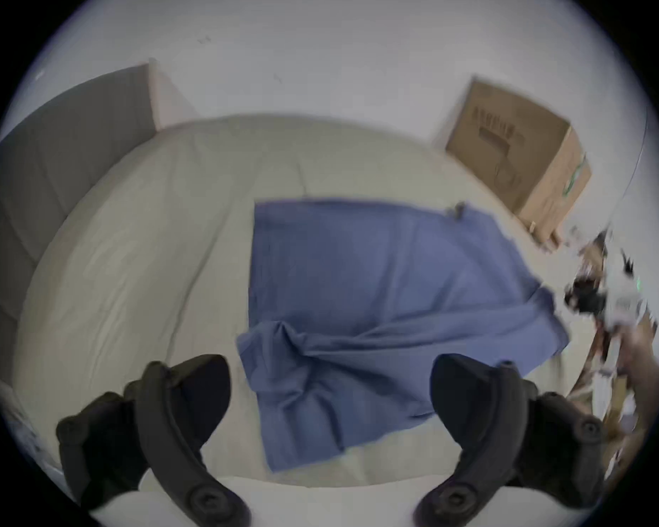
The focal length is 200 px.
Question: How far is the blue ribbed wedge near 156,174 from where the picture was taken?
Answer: This photo doesn't show any blue ribbed wedge.

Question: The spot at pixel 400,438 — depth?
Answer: About 5.1 inches

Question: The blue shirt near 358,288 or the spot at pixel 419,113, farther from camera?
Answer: The spot at pixel 419,113

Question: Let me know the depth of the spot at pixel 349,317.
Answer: About 7.9 inches

